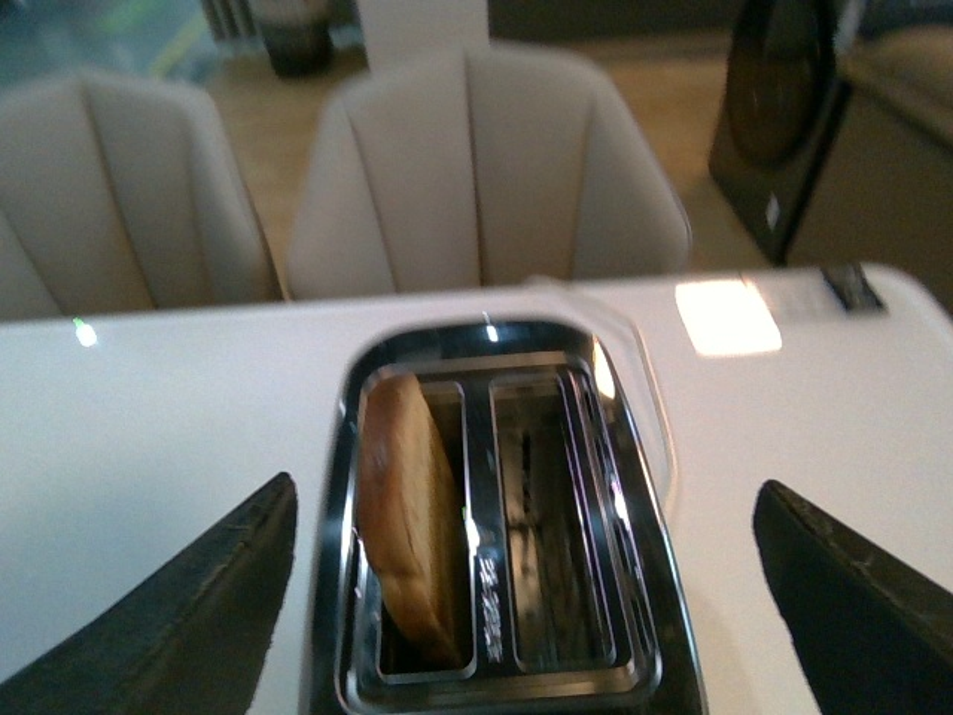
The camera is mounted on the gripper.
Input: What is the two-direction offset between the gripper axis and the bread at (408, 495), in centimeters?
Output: It's 3.5 cm to the left and 9.3 cm down.
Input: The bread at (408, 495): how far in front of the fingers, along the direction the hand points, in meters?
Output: Looks like 0.102 m.
